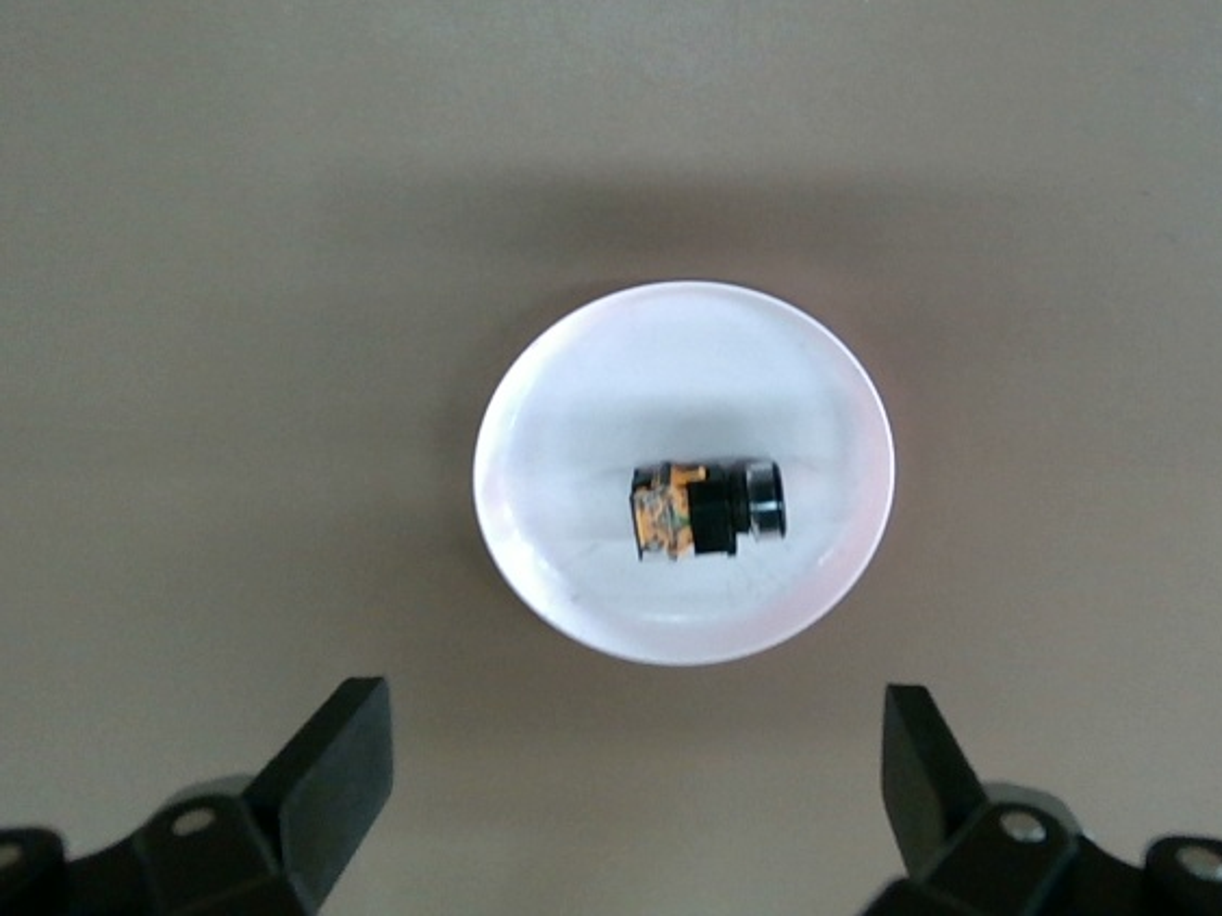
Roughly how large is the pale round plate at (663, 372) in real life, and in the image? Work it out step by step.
True span ≈ 18.5 cm
Opposite edges: (474, 473), (893, 473)
Apparent span = 893 − 474 = 419 px
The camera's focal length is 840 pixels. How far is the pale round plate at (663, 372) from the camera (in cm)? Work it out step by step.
Distance = focal length × true span ÷ apparent span = 840 × 18.5 ÷ 419 = 37.1 cm
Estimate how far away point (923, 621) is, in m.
0.423
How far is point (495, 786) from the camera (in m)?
0.443
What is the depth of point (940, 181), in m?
0.352
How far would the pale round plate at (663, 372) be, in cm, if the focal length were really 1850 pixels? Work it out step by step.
Distance = focal length × true span ÷ apparent span = 1850 × 18.5 ÷ 419 = 81.7 cm
